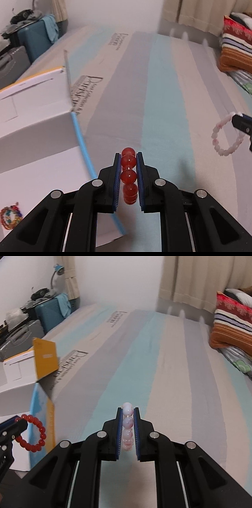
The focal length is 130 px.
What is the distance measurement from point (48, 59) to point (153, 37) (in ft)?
2.487

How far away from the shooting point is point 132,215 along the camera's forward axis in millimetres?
238

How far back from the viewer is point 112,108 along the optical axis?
0.418 metres

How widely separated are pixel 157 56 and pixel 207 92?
0.355 meters

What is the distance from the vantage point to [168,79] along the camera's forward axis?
1.803 ft

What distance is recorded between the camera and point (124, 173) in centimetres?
11.0

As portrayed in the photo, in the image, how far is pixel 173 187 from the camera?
7.1 centimetres

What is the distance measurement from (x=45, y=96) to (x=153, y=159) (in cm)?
40.2

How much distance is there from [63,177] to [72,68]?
0.517m

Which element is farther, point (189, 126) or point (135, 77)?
point (135, 77)

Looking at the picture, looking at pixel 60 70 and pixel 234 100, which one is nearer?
pixel 60 70

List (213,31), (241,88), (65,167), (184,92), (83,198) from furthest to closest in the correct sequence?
(213,31), (241,88), (184,92), (65,167), (83,198)

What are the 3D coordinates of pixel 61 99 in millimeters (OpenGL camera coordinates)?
(-229, 95, -431)

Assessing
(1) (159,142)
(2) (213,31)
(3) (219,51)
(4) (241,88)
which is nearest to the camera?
(1) (159,142)

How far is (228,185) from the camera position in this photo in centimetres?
26.9

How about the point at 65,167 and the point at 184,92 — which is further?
the point at 184,92

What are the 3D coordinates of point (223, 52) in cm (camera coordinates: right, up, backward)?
(63.1, 47.6, -60.4)

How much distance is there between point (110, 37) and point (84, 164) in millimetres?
883

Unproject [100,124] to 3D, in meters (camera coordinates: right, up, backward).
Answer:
(-0.073, 0.004, -0.376)

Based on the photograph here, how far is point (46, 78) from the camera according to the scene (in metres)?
0.384

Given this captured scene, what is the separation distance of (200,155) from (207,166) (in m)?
0.039

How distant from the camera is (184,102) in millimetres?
462

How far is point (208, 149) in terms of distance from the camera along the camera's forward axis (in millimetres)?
339
